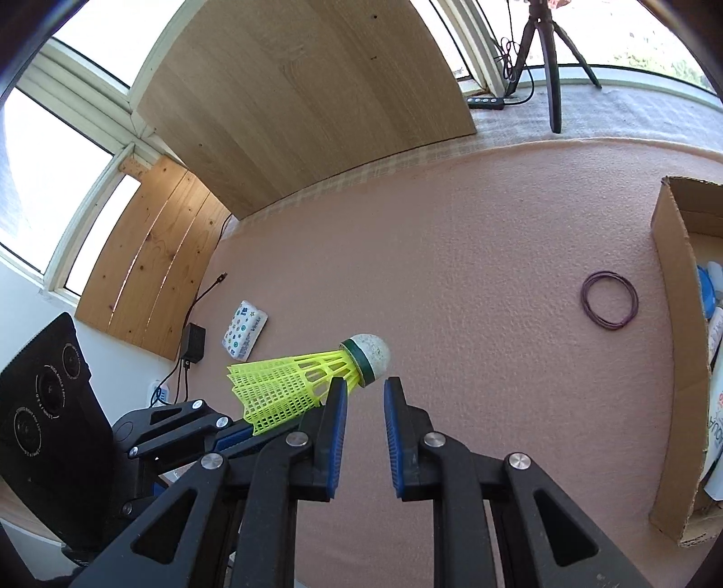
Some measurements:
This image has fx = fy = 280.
depth at the point at (424, 400) - 0.216 m
tissue pack position in the image - (244, 329)
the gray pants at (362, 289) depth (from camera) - can't see any gray pants
Euclidean the point at (478, 119)–the shuttlecock at (312, 380) - 0.410 m
the point at (248, 325) / the black adapter at (194, 342) distance - 0.189 m
